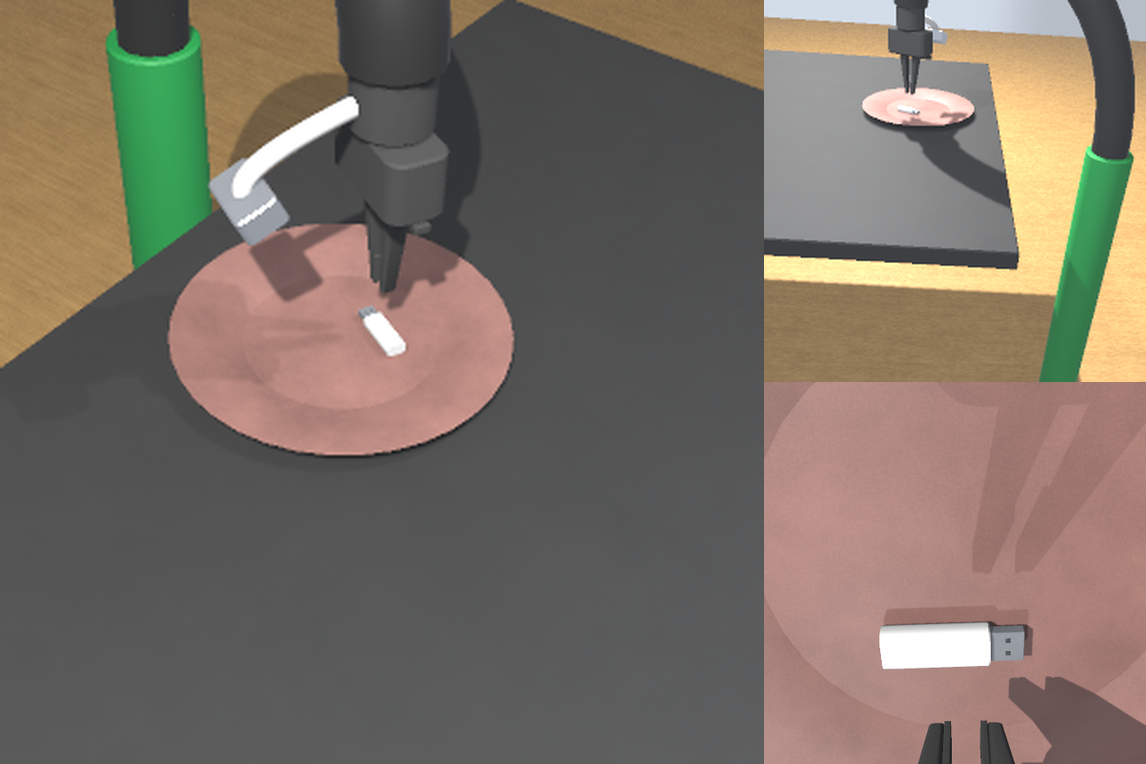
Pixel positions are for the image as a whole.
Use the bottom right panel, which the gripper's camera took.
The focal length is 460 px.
claw tip to the USB stick located at (949,644) distance:
3.6 cm
